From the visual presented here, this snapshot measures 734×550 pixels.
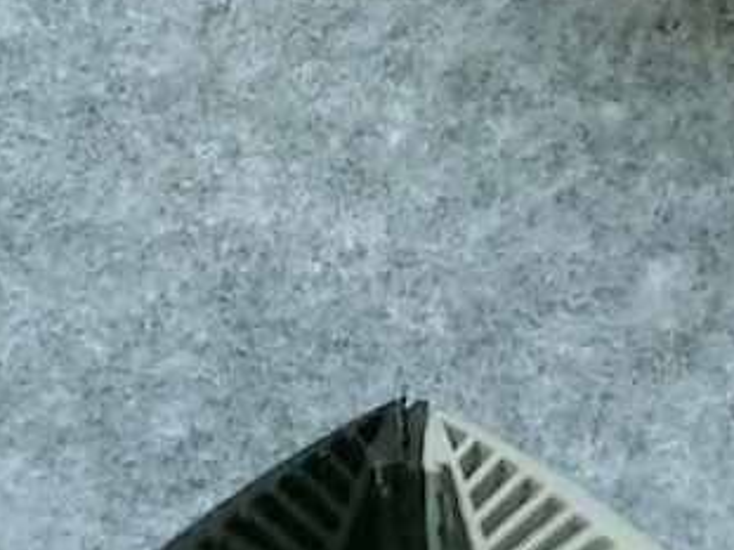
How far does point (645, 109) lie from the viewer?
0.129 meters

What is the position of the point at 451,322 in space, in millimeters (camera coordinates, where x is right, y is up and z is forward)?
(11, -6, 133)

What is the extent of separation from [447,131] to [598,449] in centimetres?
4.4

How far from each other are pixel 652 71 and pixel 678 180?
0.014 metres

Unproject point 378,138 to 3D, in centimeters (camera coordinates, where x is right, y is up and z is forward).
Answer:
(0.2, 1.8, 13.7)

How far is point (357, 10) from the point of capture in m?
0.138

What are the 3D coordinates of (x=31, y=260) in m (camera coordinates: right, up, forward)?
(-0.044, 0.002, 0.147)

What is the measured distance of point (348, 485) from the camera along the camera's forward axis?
0.115 m

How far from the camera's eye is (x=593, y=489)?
128mm

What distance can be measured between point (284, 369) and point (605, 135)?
50mm

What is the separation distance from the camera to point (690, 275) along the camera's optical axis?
0.126 metres

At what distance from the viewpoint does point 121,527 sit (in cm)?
14.2

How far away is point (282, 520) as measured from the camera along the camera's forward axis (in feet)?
0.355

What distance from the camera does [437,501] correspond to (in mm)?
116

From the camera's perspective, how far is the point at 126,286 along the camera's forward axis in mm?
144

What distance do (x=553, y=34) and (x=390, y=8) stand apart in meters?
0.021

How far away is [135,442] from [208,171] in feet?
0.120

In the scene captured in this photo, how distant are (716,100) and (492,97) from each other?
0.091ft
